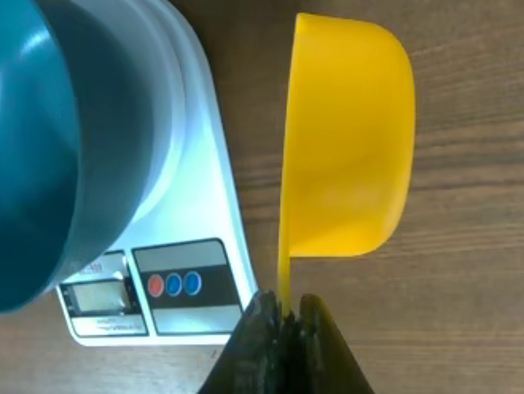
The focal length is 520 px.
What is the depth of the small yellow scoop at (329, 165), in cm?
11.6
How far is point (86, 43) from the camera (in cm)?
22.7
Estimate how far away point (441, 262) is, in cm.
24.9
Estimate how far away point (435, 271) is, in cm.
25.0
